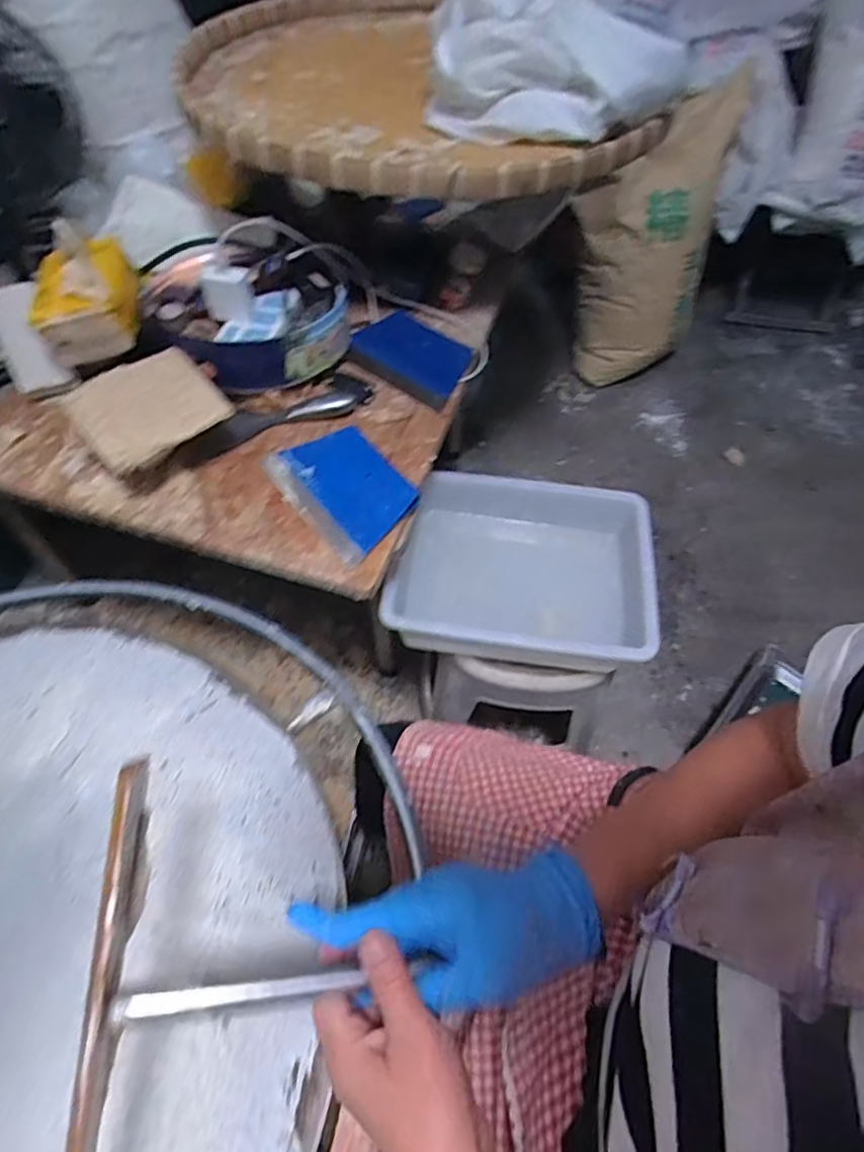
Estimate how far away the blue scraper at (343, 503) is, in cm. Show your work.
Edges: (272, 454), (370, 553)
Actual span ≈ 16.6 cm
Apparent span = √((370 − 272)² + (553 − 454)²) = 139 px
Focal length ≈ 590 px
Depth = focal length × actual span / apparent span = 590 × 16.6 / 139 = 70.5 cm
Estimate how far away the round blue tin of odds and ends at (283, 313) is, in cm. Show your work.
Edges: (143, 306), (349, 306)
Actual span ≈ 28.1 cm
Apparent span = 349 − 143 = 206 px
Depth = focal length × actual span / apparent span = 590 × 28.1 / 206 = 80.5 cm
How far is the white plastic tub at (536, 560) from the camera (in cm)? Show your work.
Edges: (386, 579), (659, 613)
Actual span ≈ 39.8 cm
Apparent span = √((659 − 386)² + (613 − 579)²) = 275 px
Depth = focal length × actual span / apparent span = 590 × 39.8 / 275 = 85.4 cm
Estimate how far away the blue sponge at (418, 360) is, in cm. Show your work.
Edges: (360, 329), (459, 385)
Actual span ≈ 16.1 cm
Apparent span = √((459 − 360)² + (385 − 329)²) = 114 px
Depth = focal length × actual span / apparent span = 590 × 16.1 / 114 = 83.3 cm
